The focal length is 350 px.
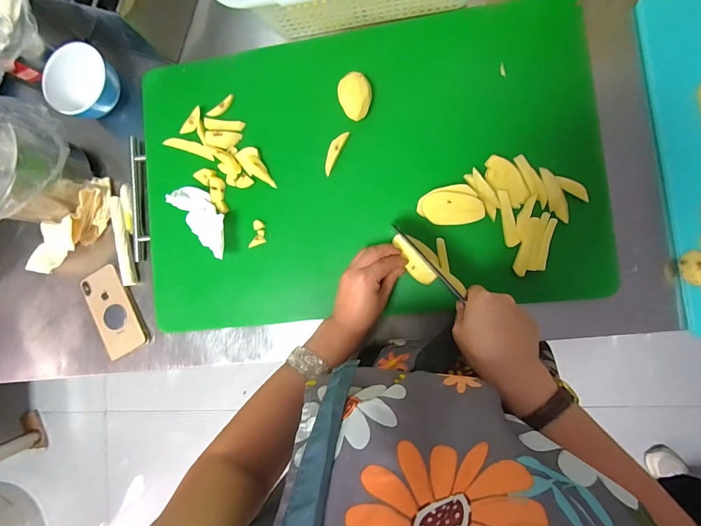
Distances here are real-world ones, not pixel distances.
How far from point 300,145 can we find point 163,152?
0.21 m

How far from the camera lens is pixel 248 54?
532 millimetres

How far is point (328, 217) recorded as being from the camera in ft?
1.65

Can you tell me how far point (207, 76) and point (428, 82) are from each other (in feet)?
1.10

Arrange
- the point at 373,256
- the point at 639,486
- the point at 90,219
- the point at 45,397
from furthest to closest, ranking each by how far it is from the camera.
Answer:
the point at 45,397 > the point at 90,219 > the point at 373,256 > the point at 639,486

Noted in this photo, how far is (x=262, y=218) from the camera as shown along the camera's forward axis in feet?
1.69

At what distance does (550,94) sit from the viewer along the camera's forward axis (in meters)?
0.44

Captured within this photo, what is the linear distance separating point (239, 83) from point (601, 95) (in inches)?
20.44

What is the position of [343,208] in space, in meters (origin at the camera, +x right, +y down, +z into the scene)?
(-0.010, -0.078, 0.497)

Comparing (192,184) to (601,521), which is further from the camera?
(192,184)

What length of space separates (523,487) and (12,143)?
0.66 metres

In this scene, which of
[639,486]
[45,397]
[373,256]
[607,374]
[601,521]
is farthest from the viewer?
[45,397]

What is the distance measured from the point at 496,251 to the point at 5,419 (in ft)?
5.85

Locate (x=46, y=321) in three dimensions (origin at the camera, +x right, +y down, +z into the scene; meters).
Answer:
(-0.510, 0.098, 0.612)

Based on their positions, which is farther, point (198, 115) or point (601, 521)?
point (198, 115)

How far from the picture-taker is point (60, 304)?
59.0cm

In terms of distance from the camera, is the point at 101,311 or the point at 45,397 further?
the point at 45,397

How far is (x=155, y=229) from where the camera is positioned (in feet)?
1.77

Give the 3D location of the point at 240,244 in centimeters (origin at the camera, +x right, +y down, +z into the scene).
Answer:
(-16.1, -2.8, 52.0)

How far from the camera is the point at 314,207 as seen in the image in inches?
19.83

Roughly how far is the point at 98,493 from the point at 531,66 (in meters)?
1.97

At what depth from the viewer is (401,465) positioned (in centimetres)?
20.8

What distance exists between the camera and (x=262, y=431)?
1.167ft
